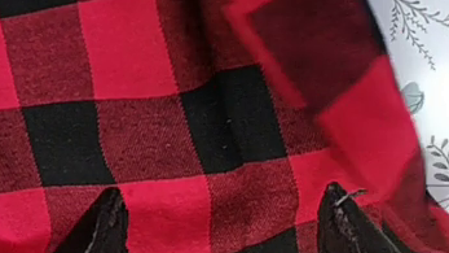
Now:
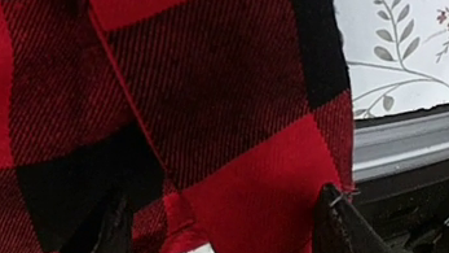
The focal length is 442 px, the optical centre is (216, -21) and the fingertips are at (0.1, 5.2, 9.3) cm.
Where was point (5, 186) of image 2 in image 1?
out of view
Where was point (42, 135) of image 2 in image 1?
[226, 243]
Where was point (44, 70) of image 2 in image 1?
[227, 211]
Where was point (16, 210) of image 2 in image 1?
out of view
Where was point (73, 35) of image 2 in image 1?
[243, 193]
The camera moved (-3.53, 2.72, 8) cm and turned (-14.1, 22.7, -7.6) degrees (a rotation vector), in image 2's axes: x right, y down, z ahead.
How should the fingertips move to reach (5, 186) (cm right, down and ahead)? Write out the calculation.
In image 1: out of view, so can't triangulate
Estimated depth ≈ 8.1 cm
Right of the camera ≈ -4.6 cm
Down from the camera ≈ 4.5 cm
From the fingertips = (right, down, depth) - fingertips = (-4.6, 4.5, 8.1) - (0.1, 5.2, 9.3) = (-4.7, -0.7, -1.2) cm
Between the fingers? maybe
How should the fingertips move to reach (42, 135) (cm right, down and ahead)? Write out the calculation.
In image 1: (226, 243)
Lens distortion: too large to triangulate
Estimated depth ≈ 8.3 cm
Right of the camera ≈ -3.6 cm
Down from the camera ≈ 3.2 cm
From the fingertips = (right, down, depth) - fingertips = (-3.6, 3.2, 8.3) - (0.1, 5.2, 9.3) = (-3.7, -2.0, -1.0) cm
Between the fingers? no
